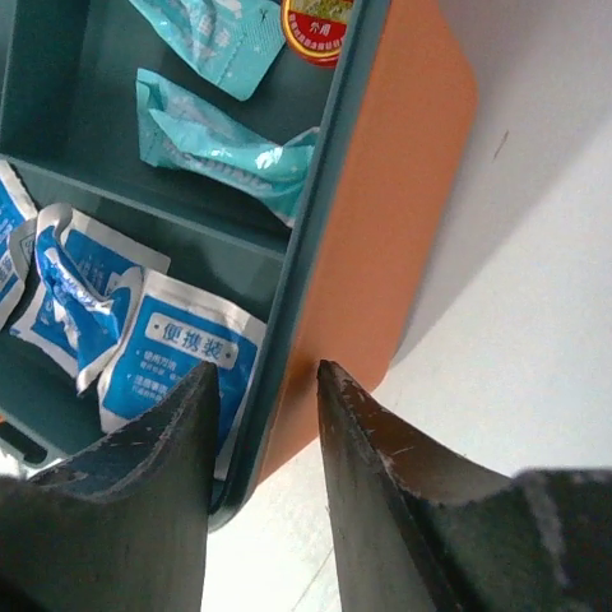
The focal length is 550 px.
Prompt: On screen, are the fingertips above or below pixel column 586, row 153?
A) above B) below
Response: B

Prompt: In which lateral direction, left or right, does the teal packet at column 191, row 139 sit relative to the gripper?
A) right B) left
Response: B

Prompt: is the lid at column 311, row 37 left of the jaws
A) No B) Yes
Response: A

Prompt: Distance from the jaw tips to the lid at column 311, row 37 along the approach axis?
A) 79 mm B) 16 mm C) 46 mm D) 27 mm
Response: A

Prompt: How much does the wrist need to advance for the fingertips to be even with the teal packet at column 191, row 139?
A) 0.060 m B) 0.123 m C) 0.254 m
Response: A

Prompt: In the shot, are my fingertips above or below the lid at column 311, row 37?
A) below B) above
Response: A

